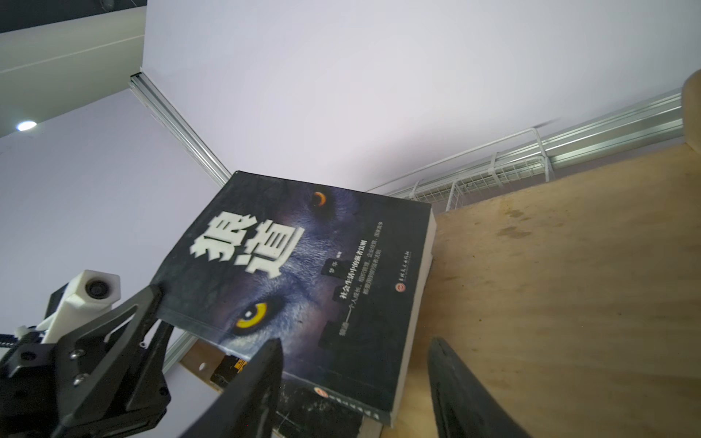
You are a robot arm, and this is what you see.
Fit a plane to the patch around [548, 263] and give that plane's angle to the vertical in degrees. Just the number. 90
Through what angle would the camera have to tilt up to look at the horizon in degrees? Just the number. 18
